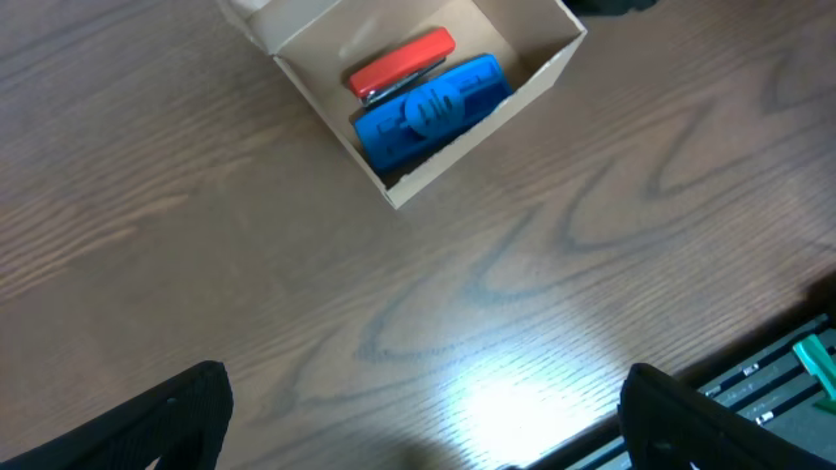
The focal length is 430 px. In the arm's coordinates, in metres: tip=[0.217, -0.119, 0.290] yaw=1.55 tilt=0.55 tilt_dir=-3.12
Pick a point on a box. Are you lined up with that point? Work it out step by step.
Box: at (323, 37)
Spot straight below the gripper: (426, 301)
Gap right in the image ≈ -0.087 m
Gap up in the image ≈ 0.217 m
Image right, in the arm's axes = (cos(yaw), sin(yaw)) = (cos(1.55), sin(1.55)) = (0.021, 1.000)
Image up, in the arm's axes = (-sin(yaw), cos(yaw)) = (-1.000, 0.021)
Move = gap right × image right + gap up × image up = -0.087 × (0.021, 1.000) + 0.217 × (-1.000, 0.021) = (-0.219, -0.082) m
Goal = tip + move = (0.217, -0.119) + (-0.219, -0.082) = (-0.002, -0.201) m
Length of the move = √((-0.219)² + (-0.082)²) = 0.234 m
Lined up (within 0.02 m)? 0.234 ≥ 0.02, so no
